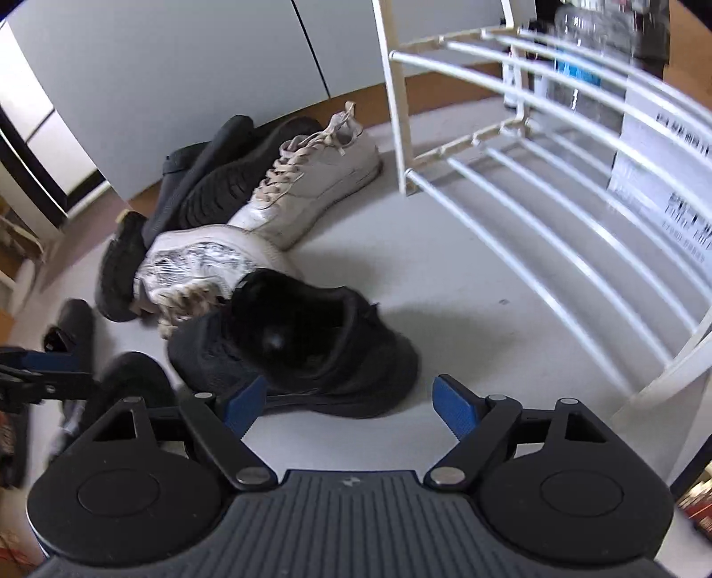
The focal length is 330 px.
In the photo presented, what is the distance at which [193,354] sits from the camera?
313 mm

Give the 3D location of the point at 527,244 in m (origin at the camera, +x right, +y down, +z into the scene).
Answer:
(0.207, -0.070, 0.352)

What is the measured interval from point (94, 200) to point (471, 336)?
135.4cm

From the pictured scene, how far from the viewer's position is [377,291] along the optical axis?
373 millimetres

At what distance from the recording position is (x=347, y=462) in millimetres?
281

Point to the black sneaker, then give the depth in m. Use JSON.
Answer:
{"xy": [303, 343], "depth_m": 0.288}

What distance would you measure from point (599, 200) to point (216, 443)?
0.508 m

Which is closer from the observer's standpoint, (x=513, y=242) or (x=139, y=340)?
(x=513, y=242)

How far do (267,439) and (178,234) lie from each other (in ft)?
0.938

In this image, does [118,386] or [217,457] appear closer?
[217,457]

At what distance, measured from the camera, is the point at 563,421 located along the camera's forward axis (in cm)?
7.2

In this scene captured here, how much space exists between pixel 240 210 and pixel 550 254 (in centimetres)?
40.9

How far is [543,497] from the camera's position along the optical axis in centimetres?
4.7

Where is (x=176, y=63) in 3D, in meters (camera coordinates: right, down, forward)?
(-0.300, -0.408, 0.393)

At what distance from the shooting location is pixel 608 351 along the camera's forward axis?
0.257 metres

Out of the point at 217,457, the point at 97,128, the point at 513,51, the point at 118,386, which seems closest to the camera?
the point at 217,457

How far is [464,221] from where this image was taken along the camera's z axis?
0.365 metres

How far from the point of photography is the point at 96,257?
2.235ft
